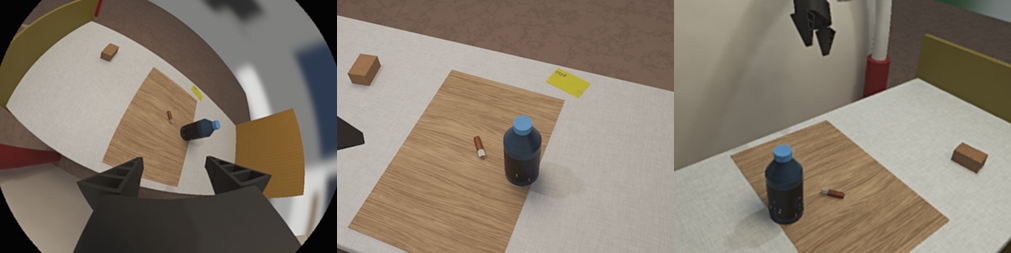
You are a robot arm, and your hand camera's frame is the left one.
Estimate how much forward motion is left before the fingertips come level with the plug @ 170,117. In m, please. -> 0.297 m
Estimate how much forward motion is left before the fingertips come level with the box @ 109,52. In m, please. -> 0.247 m
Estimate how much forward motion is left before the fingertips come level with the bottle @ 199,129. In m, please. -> 0.235 m
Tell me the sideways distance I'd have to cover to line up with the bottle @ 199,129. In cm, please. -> right: 9.8 cm
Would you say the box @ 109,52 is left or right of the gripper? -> left
